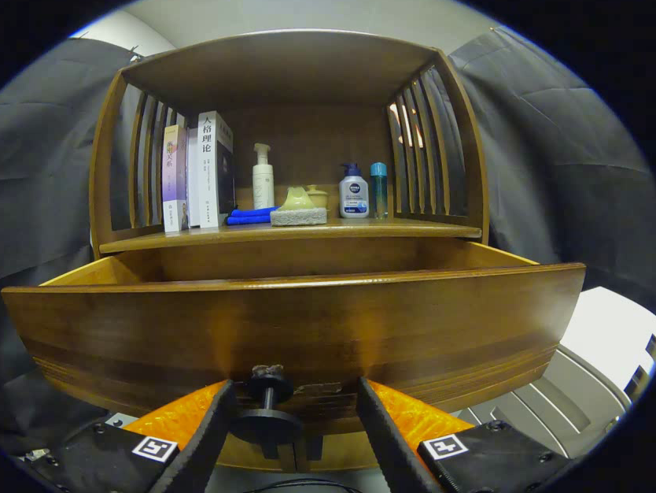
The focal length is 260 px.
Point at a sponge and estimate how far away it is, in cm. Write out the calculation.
Location: (312, 216)
Edges: (270, 219), (326, 215)
Span in the image = √((326 − 270)² + (219 − 215)²) = 56 px
True span ≈ 7.0 cm
Depth = focal length × true span ÷ span in the image = 260 × 7.0 ÷ 56 = 32.5 cm
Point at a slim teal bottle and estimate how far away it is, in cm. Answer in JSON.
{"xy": [378, 171], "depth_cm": 48.7}
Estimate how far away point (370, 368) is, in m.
0.135
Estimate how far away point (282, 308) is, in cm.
12.1
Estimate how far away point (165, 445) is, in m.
0.063
